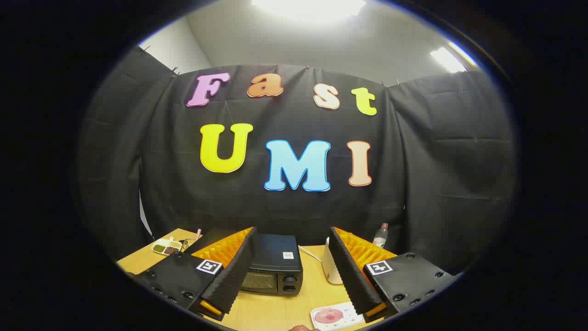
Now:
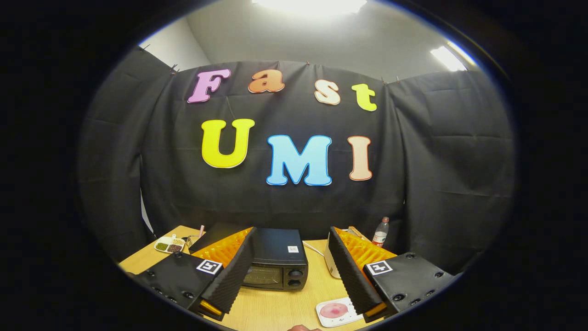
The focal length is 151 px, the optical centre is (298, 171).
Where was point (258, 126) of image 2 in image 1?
[256, 131]
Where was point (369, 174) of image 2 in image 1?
[369, 180]
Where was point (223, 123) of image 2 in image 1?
[222, 127]
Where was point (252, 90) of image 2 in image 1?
[251, 94]
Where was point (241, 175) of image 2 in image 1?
[239, 180]
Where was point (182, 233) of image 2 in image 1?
[179, 236]
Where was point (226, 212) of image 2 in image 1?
[224, 217]
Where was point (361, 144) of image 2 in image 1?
[361, 149]
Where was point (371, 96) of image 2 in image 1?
[371, 100]
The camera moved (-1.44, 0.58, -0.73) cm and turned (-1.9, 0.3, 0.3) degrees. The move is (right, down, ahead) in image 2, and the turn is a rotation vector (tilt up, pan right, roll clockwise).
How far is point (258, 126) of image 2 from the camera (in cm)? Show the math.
In image 1: (256, 131)
Lens distortion: too large to triangulate
Estimated depth ~ 80.4 cm
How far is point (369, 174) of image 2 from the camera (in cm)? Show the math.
In image 1: (369, 180)
Lens distortion: too large to triangulate
Estimated depth ~ 89.2 cm
